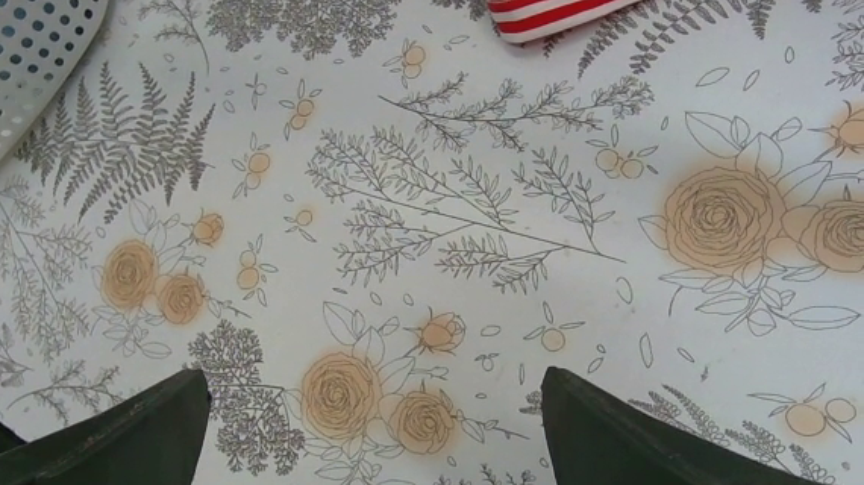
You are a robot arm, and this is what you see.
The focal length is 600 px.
Going by the picture, should the white fern-printed table cover at (299, 187) be shifted left or right to make it less off-centre? Answer: right
Would a small pan to the right move the basket at (17, 23) closer to the edge of the picture? Answer: yes
